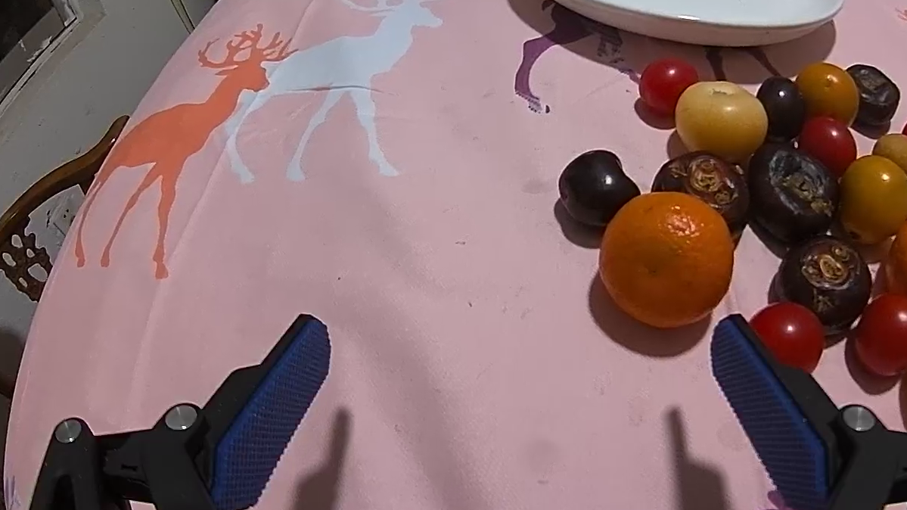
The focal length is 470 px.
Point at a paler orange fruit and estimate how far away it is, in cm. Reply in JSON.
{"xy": [666, 250], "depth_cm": 13.7}
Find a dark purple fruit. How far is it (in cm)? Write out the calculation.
Pixel: (594, 185)
Edges: (568, 213), (620, 163)
Size in pixels = √((620 - 568)² + (213 - 163)²) = 72 px
Actual size ≈ 2.8 cm
Distance = focal length × actual size / size in pixels = 470 × 2.8 / 72 = 18.3 cm
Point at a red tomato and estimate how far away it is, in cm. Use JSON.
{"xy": [791, 332], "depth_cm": 12.3}
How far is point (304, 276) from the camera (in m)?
0.177
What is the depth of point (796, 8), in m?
0.281
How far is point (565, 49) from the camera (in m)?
0.273
